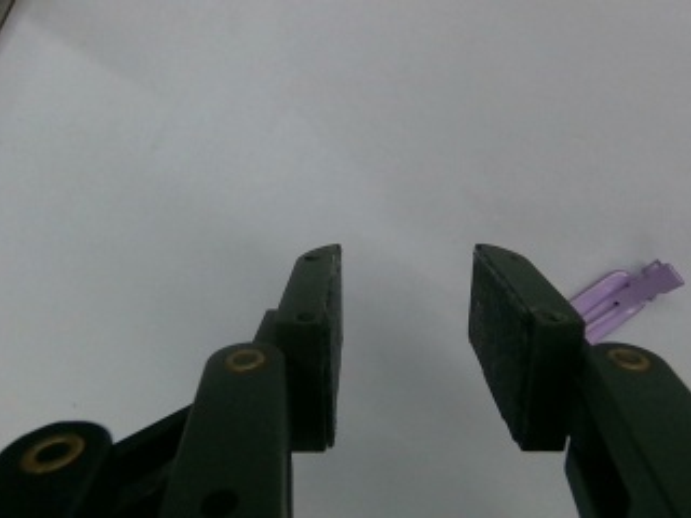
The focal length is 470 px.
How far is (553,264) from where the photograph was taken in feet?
0.494

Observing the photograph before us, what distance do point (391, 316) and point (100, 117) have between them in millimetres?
128

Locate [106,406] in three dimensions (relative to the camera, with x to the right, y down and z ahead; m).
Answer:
(-0.086, 0.053, 0.173)

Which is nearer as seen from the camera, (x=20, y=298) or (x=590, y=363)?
(x=590, y=363)

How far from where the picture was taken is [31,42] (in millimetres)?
180

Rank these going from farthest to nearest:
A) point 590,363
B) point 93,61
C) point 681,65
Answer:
point 93,61
point 681,65
point 590,363

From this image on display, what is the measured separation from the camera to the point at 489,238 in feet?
0.505

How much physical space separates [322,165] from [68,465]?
123 millimetres

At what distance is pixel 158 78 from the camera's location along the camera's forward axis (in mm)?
172

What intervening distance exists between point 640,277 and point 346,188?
10.0 centimetres

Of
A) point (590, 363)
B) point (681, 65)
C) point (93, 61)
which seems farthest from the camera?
point (93, 61)

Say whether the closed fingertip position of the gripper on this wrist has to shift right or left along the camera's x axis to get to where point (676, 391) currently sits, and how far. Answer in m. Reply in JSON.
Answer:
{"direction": "right", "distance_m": 0.030}

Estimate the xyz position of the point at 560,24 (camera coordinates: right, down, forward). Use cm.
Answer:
(7.2, -7.8, 15.2)

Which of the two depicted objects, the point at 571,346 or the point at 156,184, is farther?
the point at 156,184

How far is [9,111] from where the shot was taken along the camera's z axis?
0.181m

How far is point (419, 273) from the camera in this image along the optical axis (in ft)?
0.515

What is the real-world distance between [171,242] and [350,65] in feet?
0.291

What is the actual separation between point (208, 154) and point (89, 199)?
48mm

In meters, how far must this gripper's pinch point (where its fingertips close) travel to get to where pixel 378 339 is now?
0.052

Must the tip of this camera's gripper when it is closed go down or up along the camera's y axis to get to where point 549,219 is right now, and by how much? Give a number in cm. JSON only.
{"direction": "up", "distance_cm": 2.0}

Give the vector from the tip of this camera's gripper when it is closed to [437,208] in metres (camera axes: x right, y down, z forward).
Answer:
(0.016, -0.023, 0.045)

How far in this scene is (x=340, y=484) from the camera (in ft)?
0.524

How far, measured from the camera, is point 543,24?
6.02 inches

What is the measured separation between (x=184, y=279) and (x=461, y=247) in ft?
0.319

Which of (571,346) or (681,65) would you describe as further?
(681,65)

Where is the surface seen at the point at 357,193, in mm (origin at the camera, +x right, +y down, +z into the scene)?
(4, -23, 161)

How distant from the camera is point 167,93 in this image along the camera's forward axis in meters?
0.172
